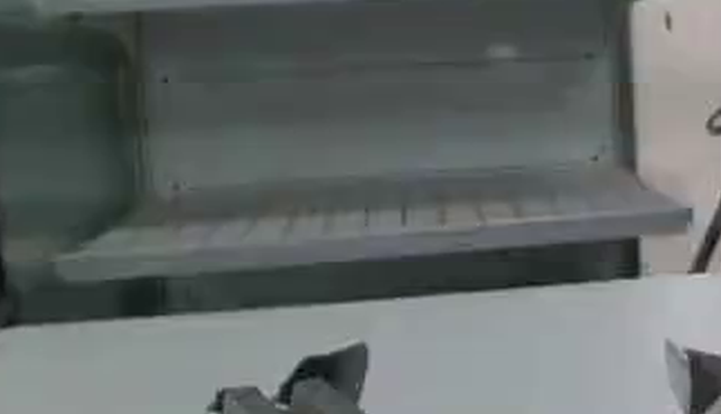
- Camera distance of the spot at pixel (670, 173), in inches?
- 45.0 inches
- How far away does the spot at pixel (144, 258) sit from the point where this was shot, in inches?
- 42.4 inches
- Which one is more distant from the lens: the spot at pixel (677, 79) or the spot at pixel (439, 267)?
- the spot at pixel (439, 267)
- How much distance separates the camera from the spot at pixel (437, 146), in inches?
- 54.6 inches
- What's the spatial distance between the spot at pixel (307, 86) and the spot at pixel (596, 341), in inches?
- 38.2 inches
- For this photo, is the spot at pixel (596, 341) or the spot at pixel (307, 86) closer to the camera?
- the spot at pixel (596, 341)
